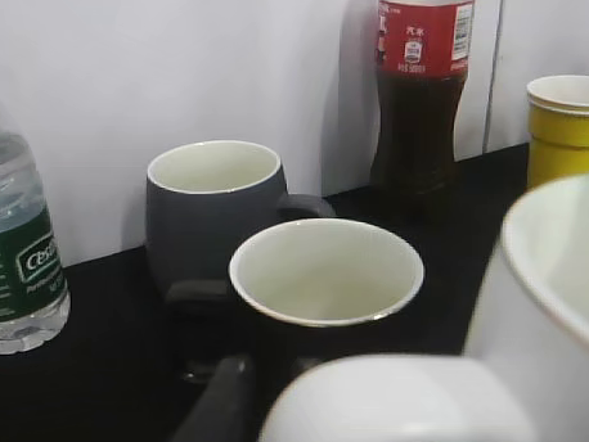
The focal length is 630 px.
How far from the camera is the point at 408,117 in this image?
0.45m

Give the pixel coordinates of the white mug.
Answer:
(566, 371)

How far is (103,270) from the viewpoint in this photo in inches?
16.48

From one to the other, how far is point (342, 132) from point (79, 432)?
310 mm

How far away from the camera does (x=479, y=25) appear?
0.53 meters

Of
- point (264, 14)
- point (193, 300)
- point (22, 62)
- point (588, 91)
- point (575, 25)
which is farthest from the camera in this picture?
point (575, 25)

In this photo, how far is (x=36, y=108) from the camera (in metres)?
0.38

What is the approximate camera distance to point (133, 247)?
17.68 inches

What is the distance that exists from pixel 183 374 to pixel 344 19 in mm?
296

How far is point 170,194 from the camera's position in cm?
34.3

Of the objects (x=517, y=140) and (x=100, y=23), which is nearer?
(x=100, y=23)

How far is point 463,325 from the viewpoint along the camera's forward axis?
0.35m

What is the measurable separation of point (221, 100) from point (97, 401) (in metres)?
0.23

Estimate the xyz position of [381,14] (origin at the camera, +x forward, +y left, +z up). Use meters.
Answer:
(0.435, -0.058, 0.139)

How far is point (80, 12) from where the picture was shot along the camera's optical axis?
0.38 m

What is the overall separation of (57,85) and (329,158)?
218mm

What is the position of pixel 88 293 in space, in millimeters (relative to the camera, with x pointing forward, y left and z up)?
(393, 131, -46)

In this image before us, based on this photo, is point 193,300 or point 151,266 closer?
point 193,300
